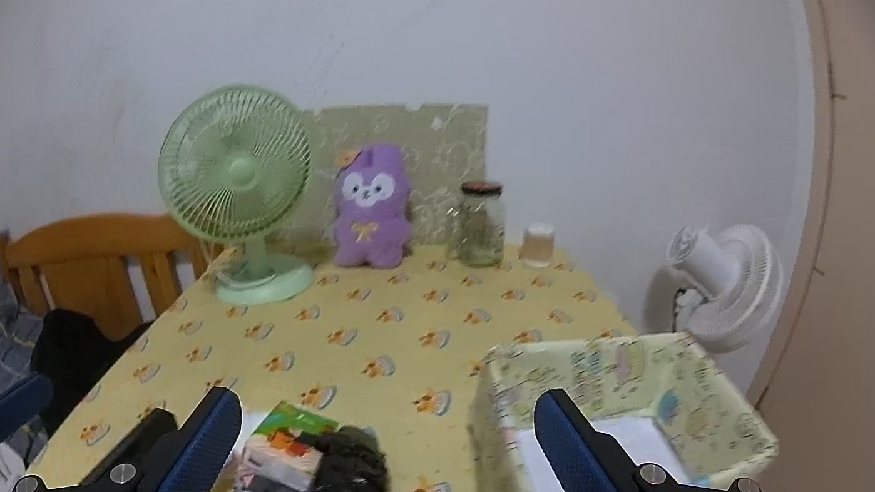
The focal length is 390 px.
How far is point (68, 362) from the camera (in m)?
0.639
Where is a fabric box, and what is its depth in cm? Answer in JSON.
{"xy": [663, 380], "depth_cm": 28.1}
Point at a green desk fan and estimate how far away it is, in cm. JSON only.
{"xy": [235, 154], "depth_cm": 44.1}
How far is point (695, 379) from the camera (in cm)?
24.2
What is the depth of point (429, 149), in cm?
69.6
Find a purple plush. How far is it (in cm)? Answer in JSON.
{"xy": [370, 185], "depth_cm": 65.4}
